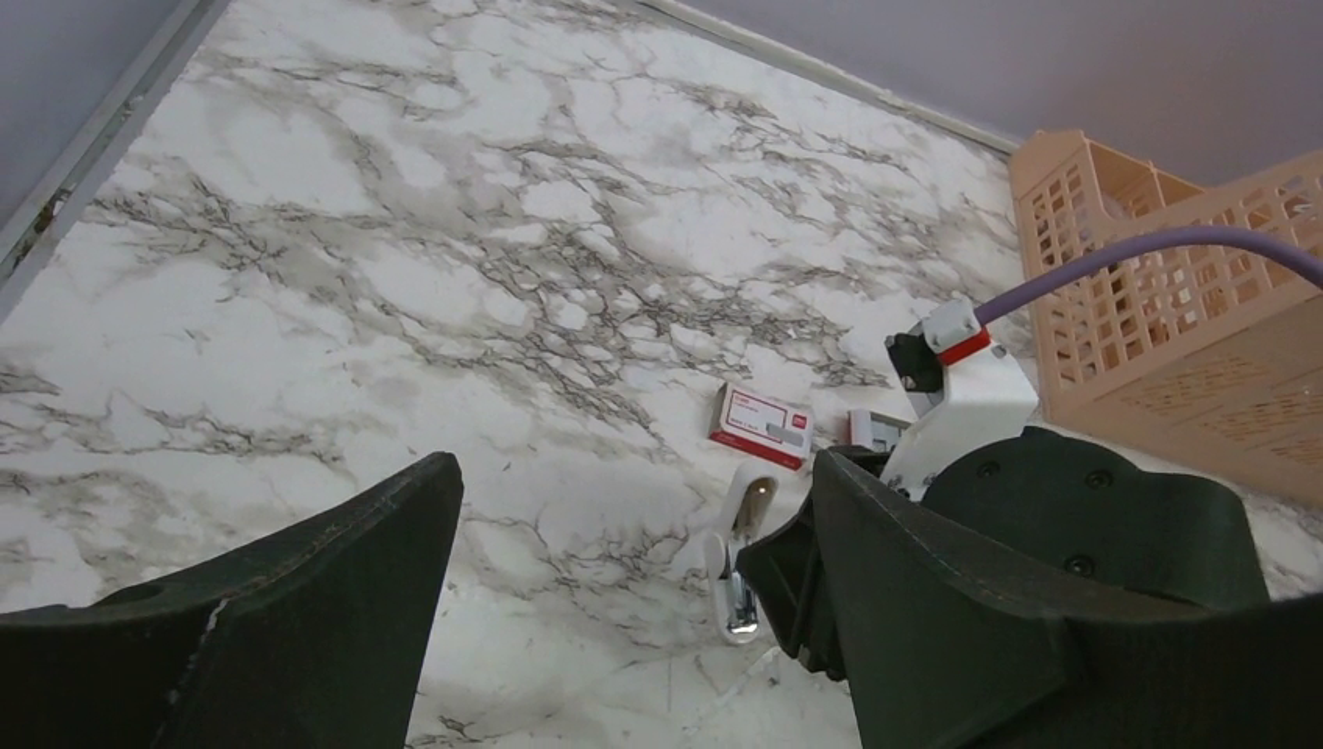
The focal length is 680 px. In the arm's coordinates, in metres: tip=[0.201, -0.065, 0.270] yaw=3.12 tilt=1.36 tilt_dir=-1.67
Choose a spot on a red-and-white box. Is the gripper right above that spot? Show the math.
Red-and-white box: pixel (765, 428)
Going straight down, the gripper lands at: (505, 627)
Offset right in the picture ~ 0.159 m
Offset up in the picture ~ 0.131 m
Picture right, in the arm's axes = (cos(yaw), sin(yaw)) = (cos(3.12), sin(3.12)) = (-1.000, 0.022)
Picture up, in the arm's axes = (-sin(yaw), cos(yaw)) = (-0.022, -1.000)
Move = offset right * picture right + offset up * picture up = 0.159 * (-1.000, 0.022) + 0.131 * (-0.022, -1.000) = (-0.162, -0.128) m
Target = tip + move = (0.201, -0.065) + (-0.162, -0.128) = (0.039, -0.193) m
Length of the move = sqrt((-0.162)**2 + (-0.128)**2) = 0.206 m
Lined up (within 0.02 m)? 0.206 >= 0.02, so no
